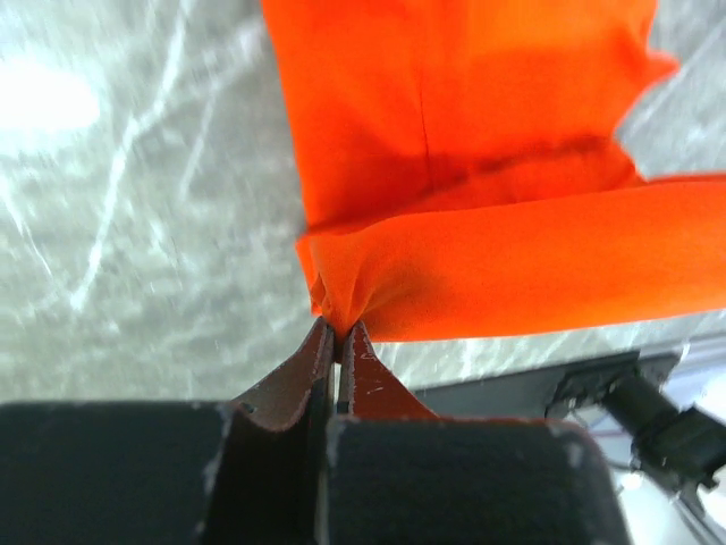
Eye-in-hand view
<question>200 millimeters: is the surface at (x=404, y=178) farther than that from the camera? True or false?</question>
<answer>True.</answer>
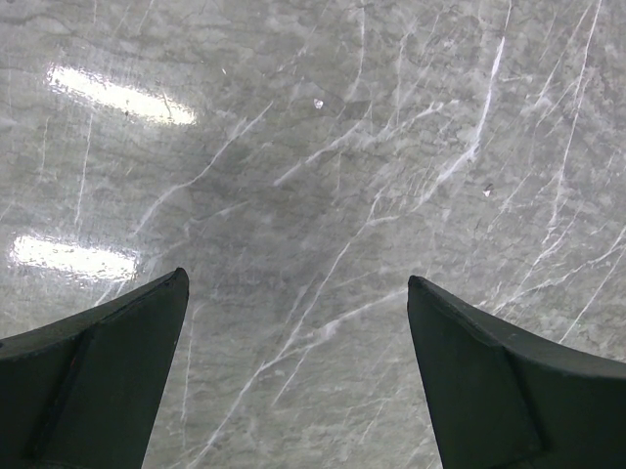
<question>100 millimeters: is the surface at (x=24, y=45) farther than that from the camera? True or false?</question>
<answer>True.</answer>
